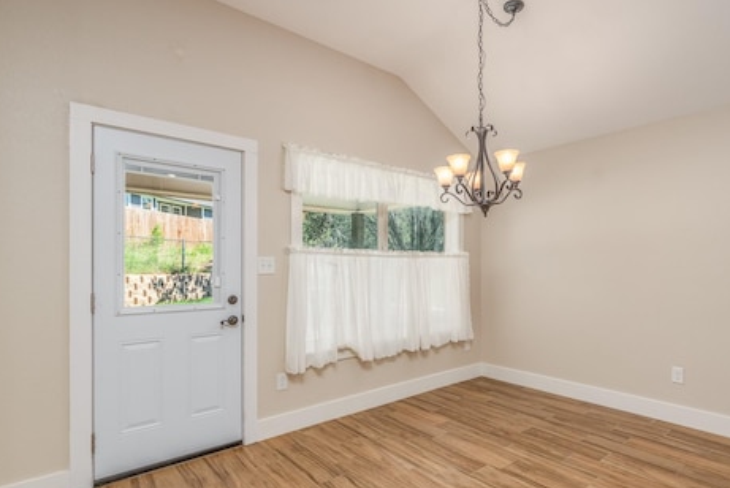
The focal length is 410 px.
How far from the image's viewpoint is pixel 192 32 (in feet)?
10.2

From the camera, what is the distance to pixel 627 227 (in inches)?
135

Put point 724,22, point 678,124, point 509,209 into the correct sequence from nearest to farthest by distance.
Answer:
point 724,22
point 678,124
point 509,209

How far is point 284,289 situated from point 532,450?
225cm

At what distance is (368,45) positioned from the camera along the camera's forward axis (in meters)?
3.64

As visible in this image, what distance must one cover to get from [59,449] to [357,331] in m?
2.05

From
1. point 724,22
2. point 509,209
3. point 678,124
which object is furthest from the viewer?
point 509,209

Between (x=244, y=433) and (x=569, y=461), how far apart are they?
7.68 ft

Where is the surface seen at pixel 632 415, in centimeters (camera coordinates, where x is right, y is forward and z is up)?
(236, 323, -151)

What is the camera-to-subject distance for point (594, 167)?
12.1 ft

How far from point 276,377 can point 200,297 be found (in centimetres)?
86

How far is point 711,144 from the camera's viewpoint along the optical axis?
2.93 metres

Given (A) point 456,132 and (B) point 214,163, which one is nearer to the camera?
(B) point 214,163

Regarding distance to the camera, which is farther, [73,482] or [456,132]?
[456,132]

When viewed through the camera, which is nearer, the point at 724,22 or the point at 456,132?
the point at 724,22

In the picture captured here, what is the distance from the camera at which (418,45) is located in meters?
3.57

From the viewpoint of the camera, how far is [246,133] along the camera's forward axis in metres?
3.27

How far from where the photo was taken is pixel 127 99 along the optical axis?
2.85 metres

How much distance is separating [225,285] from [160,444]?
110 centimetres

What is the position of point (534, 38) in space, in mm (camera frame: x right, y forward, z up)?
(1339, 3093, 1593)

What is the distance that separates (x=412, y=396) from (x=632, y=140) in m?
3.20

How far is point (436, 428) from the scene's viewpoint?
3.23 meters

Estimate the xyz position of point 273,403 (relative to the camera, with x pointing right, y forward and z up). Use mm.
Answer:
(-690, 3273, -1257)
